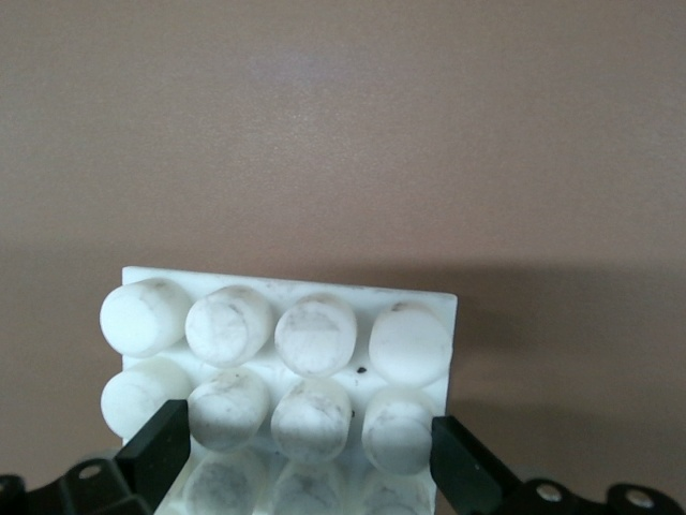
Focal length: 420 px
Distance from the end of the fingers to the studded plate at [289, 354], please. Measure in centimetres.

Approx. 4.6 cm.

